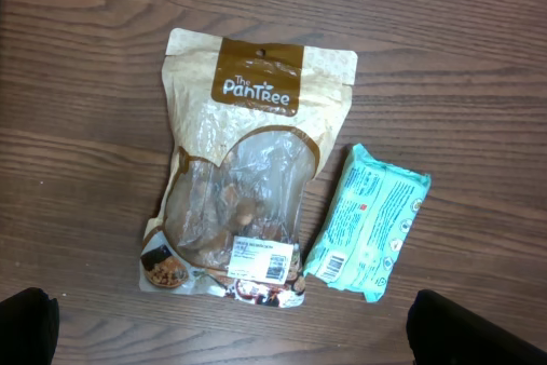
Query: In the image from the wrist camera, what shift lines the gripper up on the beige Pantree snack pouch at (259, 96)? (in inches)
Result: 1.2 in right and 0.5 in up should do it.
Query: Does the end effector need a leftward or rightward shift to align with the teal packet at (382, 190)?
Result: For the teal packet at (382, 190), it's right.
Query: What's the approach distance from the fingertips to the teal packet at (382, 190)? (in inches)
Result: That'd be 7.5 in.
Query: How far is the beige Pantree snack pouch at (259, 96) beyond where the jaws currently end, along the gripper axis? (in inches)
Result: Around 8.3 in forward.
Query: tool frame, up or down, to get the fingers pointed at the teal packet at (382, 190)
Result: In gripper coordinates, pointing straight at the teal packet at (382, 190) requires the gripper to move down.
